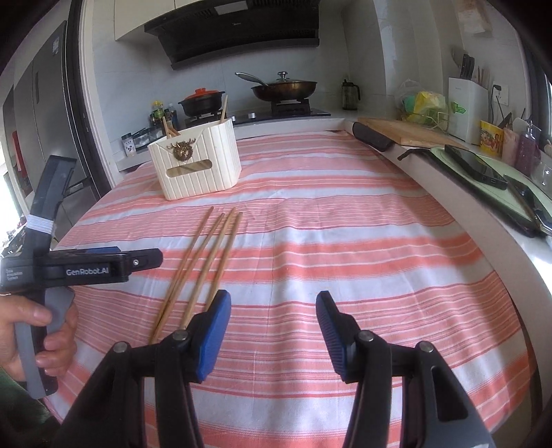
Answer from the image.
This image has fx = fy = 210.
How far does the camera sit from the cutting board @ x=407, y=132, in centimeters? 37.3 centimeters
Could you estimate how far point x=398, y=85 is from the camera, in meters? 0.607 meters
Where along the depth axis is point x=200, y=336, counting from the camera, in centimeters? 7.8 centimeters
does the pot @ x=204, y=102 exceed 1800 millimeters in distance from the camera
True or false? False
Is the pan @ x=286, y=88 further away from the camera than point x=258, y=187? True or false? True
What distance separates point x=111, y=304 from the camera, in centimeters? 19.3 centimeters
